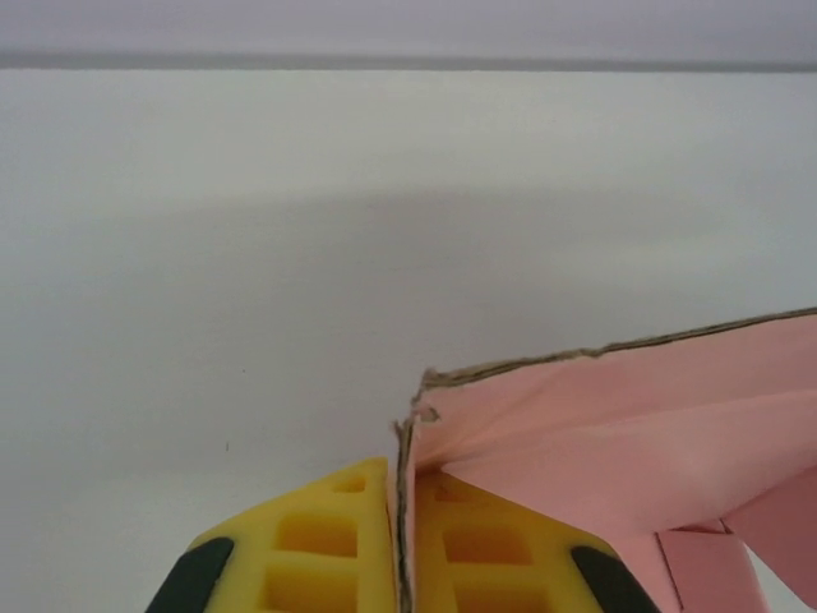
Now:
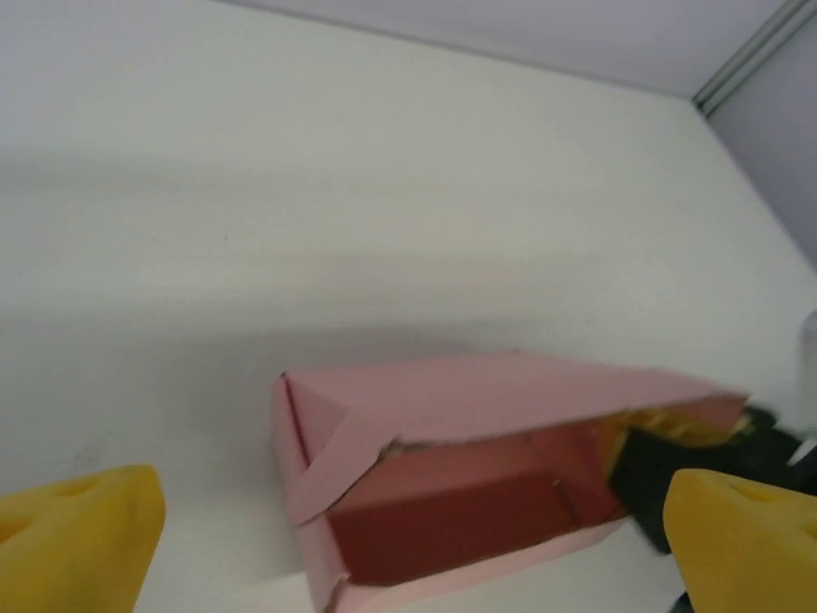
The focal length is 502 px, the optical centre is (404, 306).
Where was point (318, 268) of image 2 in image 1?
hidden
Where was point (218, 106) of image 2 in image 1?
[220, 228]
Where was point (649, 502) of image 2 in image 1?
moved
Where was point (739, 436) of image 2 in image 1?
moved
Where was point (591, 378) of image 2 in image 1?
moved
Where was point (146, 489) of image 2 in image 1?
on the gripper
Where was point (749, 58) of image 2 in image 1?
out of view
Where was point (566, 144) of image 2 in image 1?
[704, 189]
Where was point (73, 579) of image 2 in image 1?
on the gripper
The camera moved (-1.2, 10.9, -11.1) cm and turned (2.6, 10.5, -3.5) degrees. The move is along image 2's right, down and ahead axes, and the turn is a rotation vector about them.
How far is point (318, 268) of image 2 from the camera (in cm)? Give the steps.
In image 1: hidden, so can't triangulate
Estimated depth ≈ 32.6 cm
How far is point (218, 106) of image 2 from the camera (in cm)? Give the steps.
In image 1: (220, 228)
Lens distortion: small
Without the rotation = (220, 228) rotated by (-2.6, -10.5, 3.5) degrees = (114, 230)
Shift in y = 230 - 106 = 124 px
Pixels from centre = 230 - 306 = -76 px
Depth = (focal length * move down - pixels from centre * move ahead) / shift = (502 * 10.9 - (-76) * (-11.1)) / 124 = (5471.8 - 843.6) / 124 = 4628.2 / 124 = 37.3 cm
